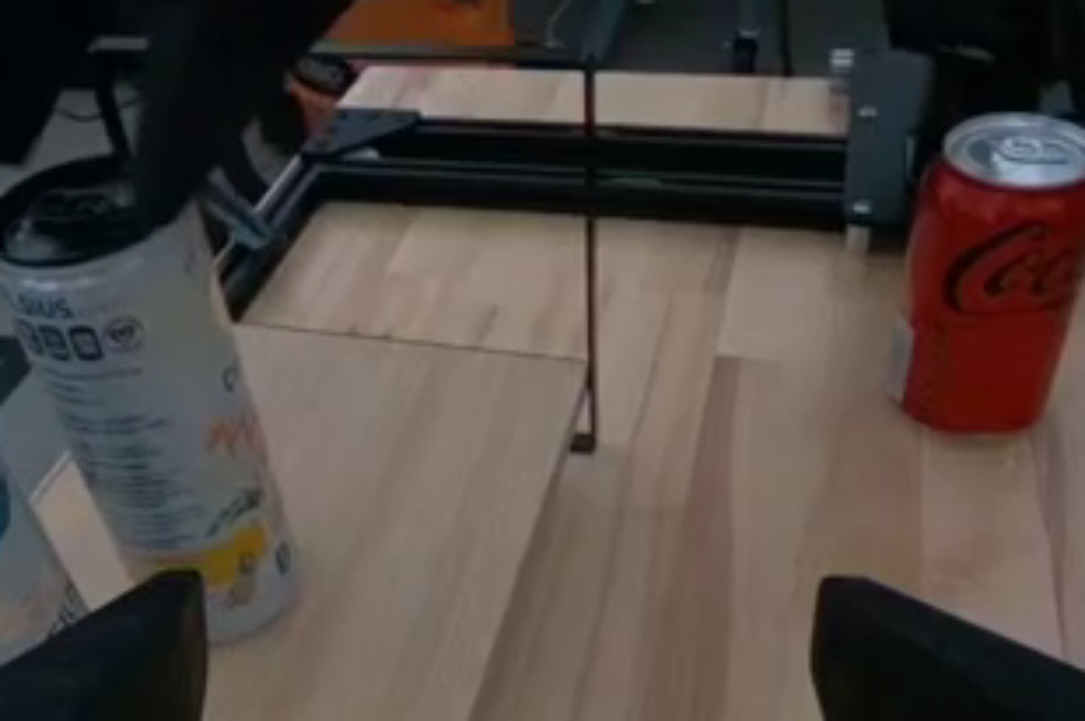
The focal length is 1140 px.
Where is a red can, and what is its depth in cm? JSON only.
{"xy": [1009, 215], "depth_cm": 40.8}
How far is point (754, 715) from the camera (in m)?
0.393
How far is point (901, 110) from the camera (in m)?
0.642
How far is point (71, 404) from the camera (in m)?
0.300
